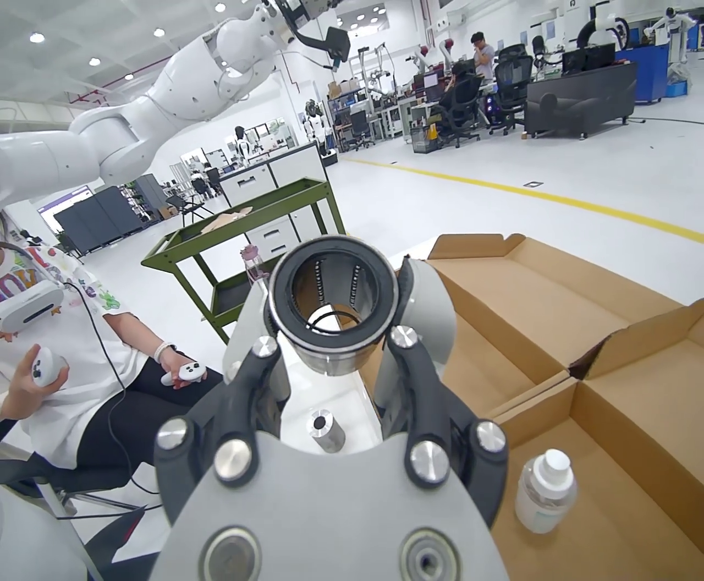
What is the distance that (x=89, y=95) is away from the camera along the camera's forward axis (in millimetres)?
5314

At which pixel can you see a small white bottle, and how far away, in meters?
(545,489), 0.170 meters

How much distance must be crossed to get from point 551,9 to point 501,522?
186.79 inches

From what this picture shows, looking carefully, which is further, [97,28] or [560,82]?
[97,28]

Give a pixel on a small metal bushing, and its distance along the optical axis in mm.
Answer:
(324, 428), 338 mm

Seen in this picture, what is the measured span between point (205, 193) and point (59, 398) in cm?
500.1

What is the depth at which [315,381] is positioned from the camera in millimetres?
465

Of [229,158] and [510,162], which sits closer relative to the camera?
[510,162]

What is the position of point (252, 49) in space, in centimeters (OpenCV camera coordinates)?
(-16.1, -41.1, 45.1)

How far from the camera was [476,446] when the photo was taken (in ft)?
0.210

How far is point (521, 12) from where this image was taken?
3.669m

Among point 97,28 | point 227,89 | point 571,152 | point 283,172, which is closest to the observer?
point 227,89

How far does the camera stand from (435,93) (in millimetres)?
3852

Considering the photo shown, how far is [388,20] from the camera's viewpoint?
5162 mm

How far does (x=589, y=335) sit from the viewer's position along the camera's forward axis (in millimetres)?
321

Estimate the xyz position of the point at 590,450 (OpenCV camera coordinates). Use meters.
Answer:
(0.264, 0.183, 0.252)

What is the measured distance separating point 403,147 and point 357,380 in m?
5.386

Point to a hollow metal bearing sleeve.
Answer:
(333, 312)

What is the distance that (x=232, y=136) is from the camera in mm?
5295

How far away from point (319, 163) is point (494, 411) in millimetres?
1713
